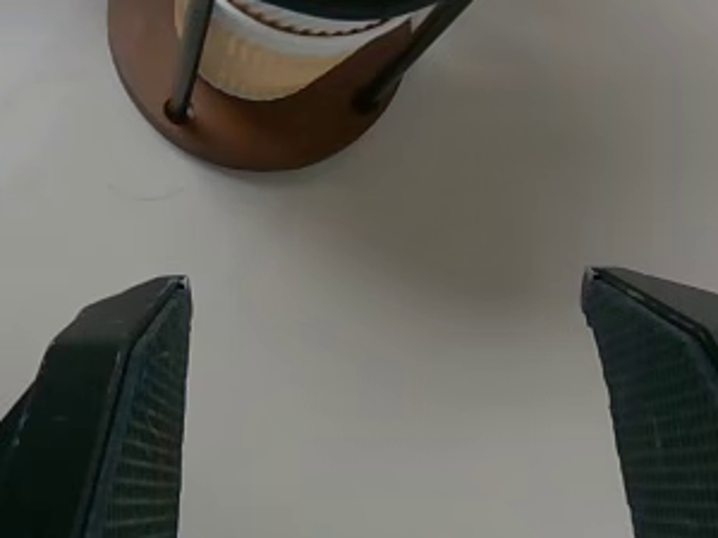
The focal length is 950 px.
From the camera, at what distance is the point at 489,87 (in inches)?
13.40

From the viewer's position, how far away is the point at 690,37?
0.371m

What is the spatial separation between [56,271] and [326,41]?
0.408ft

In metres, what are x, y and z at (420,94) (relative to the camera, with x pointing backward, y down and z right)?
(-0.332, -0.062, 0.021)

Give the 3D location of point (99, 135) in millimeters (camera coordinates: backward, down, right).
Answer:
(-303, -44, -85)

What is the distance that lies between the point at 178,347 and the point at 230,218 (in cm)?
22.2

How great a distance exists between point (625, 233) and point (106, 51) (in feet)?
0.646

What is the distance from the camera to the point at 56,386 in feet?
0.246

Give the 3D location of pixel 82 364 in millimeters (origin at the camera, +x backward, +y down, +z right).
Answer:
(-77, 8, -23)

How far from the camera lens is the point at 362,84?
315mm

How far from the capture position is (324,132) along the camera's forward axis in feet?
1.039

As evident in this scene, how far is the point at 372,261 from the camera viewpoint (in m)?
0.326

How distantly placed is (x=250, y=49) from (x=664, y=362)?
0.594 ft

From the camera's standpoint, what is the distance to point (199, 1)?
0.214 meters

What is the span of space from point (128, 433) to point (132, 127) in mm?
248

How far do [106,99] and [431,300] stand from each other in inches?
5.09

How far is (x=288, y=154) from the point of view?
0.314 metres

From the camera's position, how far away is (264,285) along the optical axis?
31.6cm
